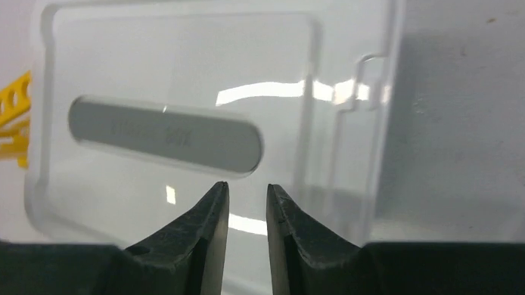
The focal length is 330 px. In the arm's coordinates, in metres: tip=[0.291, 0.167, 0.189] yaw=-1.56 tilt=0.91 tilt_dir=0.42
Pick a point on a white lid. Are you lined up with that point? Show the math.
White lid: pixel (254, 46)
Where the gripper would land, going straight down: (272, 179)
Offset right in the image ≈ -0.013 m
Offset up in the image ≈ 0.071 m
Image right, in the arm's axes = (cos(yaw), sin(yaw)) = (cos(-1.56), sin(-1.56)) = (0.011, -1.000)
Image up, in the arm's axes = (-sin(yaw), cos(yaw)) = (1.000, 0.011)
Move = offset right × image right + offset up × image up = -0.013 × (0.011, -1.000) + 0.071 × (1.000, 0.011) = (0.071, 0.014) m
Goal = tip + move = (0.291, 0.167) + (0.071, 0.014) = (0.362, 0.181) m
Length of the move = √(0.071² + 0.014²) = 0.072 m
Lined up (within 0.02 m)? 0.072 ≥ 0.02, so no
